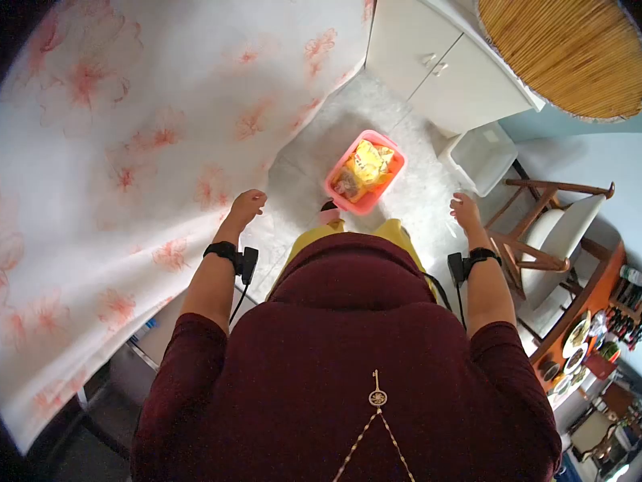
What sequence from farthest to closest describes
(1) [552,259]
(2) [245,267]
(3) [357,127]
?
(3) [357,127] > (1) [552,259] > (2) [245,267]

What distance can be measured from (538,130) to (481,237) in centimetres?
85.2

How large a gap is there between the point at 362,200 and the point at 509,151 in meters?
0.865

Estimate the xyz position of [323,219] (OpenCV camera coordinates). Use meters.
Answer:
(0.013, -0.117, 1.334)

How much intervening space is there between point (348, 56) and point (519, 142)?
924 mm

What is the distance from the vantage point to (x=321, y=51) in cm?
61.5

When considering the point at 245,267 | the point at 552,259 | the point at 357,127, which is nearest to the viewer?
the point at 245,267

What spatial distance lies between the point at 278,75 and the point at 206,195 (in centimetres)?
42.2

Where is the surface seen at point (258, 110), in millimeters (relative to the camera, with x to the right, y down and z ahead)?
(-185, -375, 623)

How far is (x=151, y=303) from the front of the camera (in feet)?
2.099

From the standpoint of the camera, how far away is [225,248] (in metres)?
0.448

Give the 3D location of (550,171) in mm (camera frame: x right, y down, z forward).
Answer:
(1202, -390, 833)

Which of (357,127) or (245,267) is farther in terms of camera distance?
(357,127)

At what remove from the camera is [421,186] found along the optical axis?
125.3cm

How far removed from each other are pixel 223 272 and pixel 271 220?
0.937 m

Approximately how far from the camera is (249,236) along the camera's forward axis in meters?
1.345

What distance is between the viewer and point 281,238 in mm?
1376

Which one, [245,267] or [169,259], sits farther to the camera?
[169,259]

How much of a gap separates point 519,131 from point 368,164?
0.804 m

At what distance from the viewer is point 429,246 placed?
128.0 cm

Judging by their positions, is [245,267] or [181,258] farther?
[181,258]

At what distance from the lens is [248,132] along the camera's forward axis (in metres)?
0.658

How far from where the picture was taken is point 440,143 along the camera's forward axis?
3.766 feet
